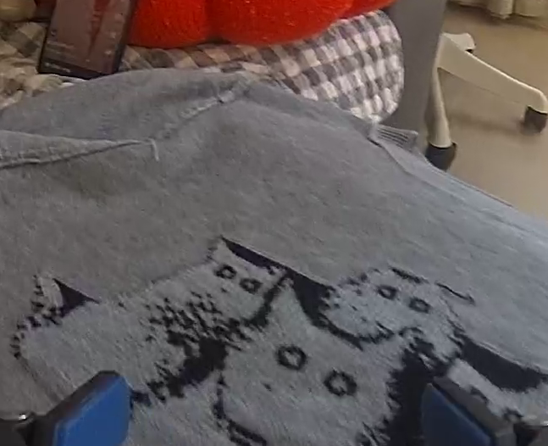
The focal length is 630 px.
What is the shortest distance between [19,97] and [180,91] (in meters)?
0.140

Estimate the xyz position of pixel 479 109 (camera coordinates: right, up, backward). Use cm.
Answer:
(44.7, 24.7, -130.6)

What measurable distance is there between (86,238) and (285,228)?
98 mm

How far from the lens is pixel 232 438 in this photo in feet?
0.702

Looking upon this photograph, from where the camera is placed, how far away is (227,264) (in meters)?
0.287

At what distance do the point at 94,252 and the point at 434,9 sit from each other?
2.195 ft

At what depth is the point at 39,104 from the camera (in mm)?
381

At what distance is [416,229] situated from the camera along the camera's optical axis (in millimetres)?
311

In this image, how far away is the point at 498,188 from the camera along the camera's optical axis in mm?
1075

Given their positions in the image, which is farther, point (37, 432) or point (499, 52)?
point (499, 52)

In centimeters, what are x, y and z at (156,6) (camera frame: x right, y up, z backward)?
(-8.9, 16.4, -45.1)

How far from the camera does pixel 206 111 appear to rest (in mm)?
387

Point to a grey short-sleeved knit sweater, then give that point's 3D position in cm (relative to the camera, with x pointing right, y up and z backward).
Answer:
(270,214), at (-0.2, 0.4, -31.6)

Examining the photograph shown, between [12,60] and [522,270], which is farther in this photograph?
[12,60]

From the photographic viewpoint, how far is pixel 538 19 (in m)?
1.824

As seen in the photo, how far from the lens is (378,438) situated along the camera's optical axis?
0.705 feet

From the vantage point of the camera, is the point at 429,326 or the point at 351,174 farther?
the point at 351,174

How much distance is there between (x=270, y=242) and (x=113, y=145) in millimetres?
113
